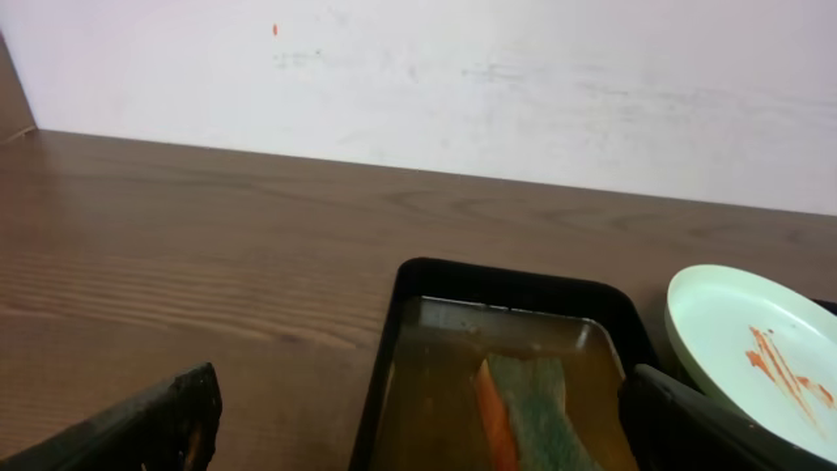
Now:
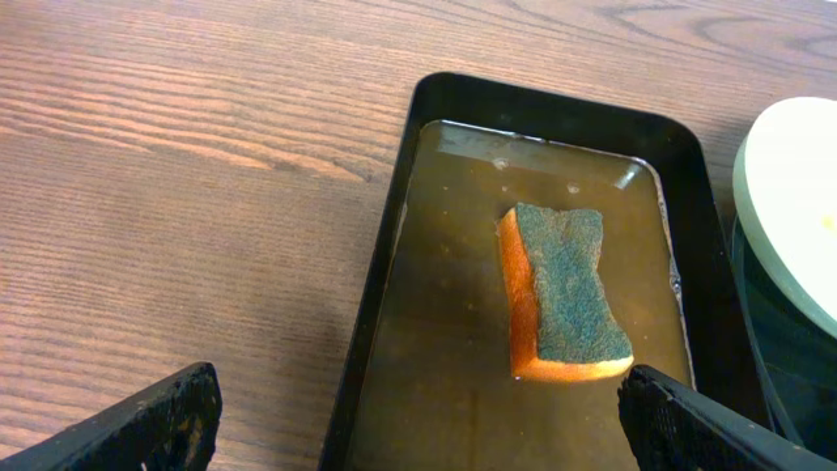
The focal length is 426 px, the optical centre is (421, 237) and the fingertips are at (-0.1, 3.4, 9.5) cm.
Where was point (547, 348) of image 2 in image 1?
out of view
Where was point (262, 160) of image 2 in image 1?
[268, 333]
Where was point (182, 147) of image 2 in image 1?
[200, 325]
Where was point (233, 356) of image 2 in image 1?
out of view
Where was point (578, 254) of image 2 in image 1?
[546, 395]
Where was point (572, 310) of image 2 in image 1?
[547, 445]
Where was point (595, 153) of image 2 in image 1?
[551, 317]
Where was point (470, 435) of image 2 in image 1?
out of view
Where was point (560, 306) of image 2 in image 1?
[536, 442]
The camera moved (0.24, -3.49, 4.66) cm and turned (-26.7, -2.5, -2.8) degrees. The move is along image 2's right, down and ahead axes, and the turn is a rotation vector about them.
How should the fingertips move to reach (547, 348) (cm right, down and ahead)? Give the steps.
In image 1: out of view, so can't triangulate
Estimated depth ≈ 20.0 cm
Right of the camera = (x − centre x) × depth ÷ focal length = (547 − 421) × 20.0 ÷ 426 = 5.9 cm
Down from the camera = (y − centre y) × depth ÷ focal length = (348 − 237) × 20.0 ÷ 426 = 5.2 cm
Offset = (right, down, depth) − fingertips = (5.9, 5.2, 20.0) − (-0.1, 3.4, 9.5) = (6.0, 1.8, 10.5) cm
Between the fingers? no
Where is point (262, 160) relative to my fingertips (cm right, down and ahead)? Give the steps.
In image 1: (268, 333)
Lens distortion: small
Corrected for the turn = (268, 333) rotated by (26.7, 2.5, 2.8) degrees = (288, 124)
Parallax in y = 124 − 160 = -36 px
Pixels from centre = 124 − 237 = -113 px
Depth = (focal length × move down − pixels from centre × move ahead) ÷ parallax = (426 × (-3.49) − (-113) × 4.66) ÷ (-36) = (-1486.74 − (-526.58)) ÷ (-36) = -960.16 ÷ (-36) = 26.7 cm
Right of the camera = (x − centre x) × depth ÷ focal length = (262 − 421) × 26.7 ÷ 426 = -10.0 cm
Down from the camera = (y − centre y) × depth ÷ focal length = (160 − 237) × 26.7 ÷ 426 = -4.8 cm
Offset = (right, down, depth) − fingertips = (-10.0, -4.8, 26.7) − (-0.1, 3.4, 9.5) = (-9.9, -8.2, 17.2) cm
Between the fingers? no
